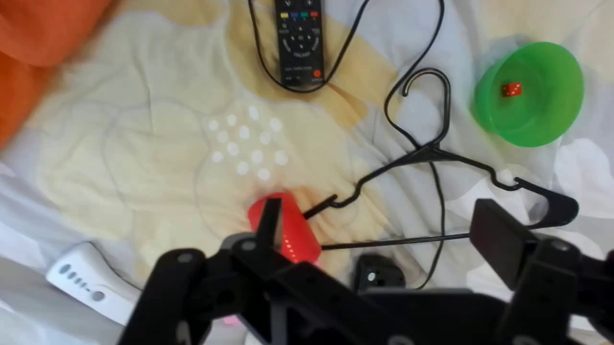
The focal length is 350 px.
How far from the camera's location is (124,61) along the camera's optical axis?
0.382 meters

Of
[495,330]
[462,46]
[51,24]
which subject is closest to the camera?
[495,330]

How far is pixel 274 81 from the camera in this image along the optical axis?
0.403m

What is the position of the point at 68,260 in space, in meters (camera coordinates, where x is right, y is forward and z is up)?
(-0.291, 0.426, -0.105)

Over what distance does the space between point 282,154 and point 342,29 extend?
0.523 feet

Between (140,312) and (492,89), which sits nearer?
(140,312)

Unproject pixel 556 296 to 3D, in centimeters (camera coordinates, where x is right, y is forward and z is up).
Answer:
(6.0, 8.5, -3.0)

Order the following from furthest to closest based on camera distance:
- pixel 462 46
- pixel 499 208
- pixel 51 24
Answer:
pixel 462 46, pixel 51 24, pixel 499 208

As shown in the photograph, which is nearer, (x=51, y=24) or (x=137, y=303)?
(x=137, y=303)

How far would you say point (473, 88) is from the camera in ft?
1.410

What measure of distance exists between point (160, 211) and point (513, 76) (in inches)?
18.42

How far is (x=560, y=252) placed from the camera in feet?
0.363

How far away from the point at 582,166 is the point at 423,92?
249mm

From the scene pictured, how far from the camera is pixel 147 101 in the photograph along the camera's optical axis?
1.315 feet

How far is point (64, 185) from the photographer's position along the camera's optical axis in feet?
1.354

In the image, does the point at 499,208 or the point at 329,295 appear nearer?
the point at 329,295

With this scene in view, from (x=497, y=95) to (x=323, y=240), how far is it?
0.289 metres

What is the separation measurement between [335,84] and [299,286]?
354 millimetres

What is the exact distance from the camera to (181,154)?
42.1 centimetres

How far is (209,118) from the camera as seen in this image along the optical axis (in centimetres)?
41.4

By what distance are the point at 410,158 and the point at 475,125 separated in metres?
0.088

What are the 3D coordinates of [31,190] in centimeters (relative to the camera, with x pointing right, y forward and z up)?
(-32.3, 41.0, -1.9)

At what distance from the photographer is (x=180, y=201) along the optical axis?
17.12 inches
